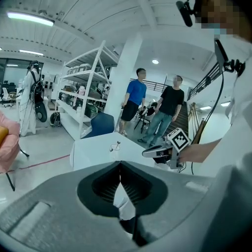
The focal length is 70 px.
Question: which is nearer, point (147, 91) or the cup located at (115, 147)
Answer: the cup located at (115, 147)

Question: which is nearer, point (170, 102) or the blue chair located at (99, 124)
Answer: the blue chair located at (99, 124)

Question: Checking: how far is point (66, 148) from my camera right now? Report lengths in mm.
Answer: 1179 mm

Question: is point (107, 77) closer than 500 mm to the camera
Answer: no

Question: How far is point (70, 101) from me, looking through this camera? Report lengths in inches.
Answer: 66.8 in

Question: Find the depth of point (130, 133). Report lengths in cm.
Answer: 234.8 cm

